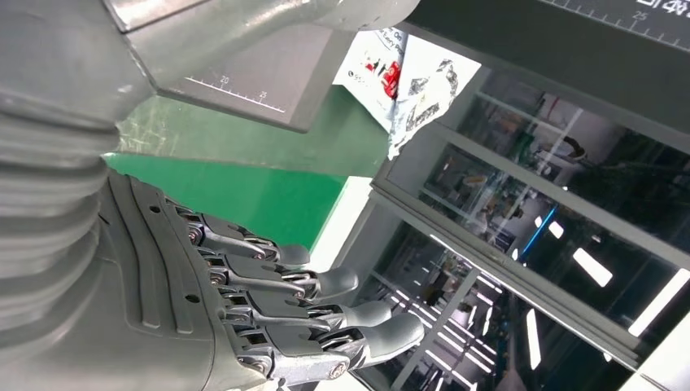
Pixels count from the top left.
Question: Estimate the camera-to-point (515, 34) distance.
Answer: 27.1 cm, roughly.

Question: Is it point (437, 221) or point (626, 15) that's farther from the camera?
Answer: Point (437, 221) sits farther back.

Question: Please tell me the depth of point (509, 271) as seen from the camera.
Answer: 222.8 cm from the camera.

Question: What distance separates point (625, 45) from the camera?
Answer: I'd say 24.2 cm.

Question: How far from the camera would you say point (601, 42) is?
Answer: Around 24.7 cm.

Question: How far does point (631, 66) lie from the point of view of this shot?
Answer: I'd estimate 24.0 cm.

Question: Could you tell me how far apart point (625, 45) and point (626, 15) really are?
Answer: It's about 2.0 cm.

